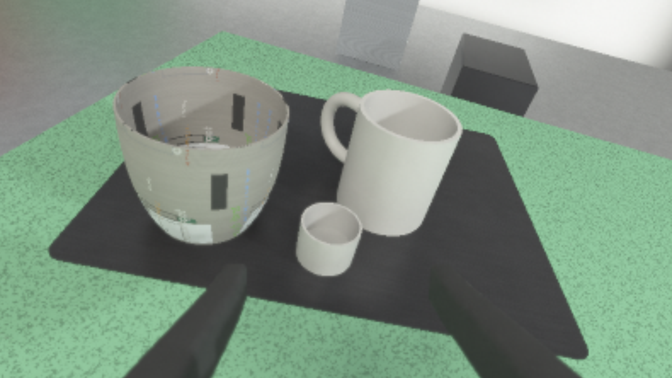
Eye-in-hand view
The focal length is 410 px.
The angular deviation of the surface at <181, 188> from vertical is 4 degrees.
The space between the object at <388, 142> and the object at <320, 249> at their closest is 1.9 cm.
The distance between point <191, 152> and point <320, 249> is 8.9 cm.
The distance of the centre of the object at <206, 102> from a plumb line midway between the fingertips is 12.0 cm.
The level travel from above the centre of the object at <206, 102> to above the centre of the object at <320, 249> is 8.3 cm.
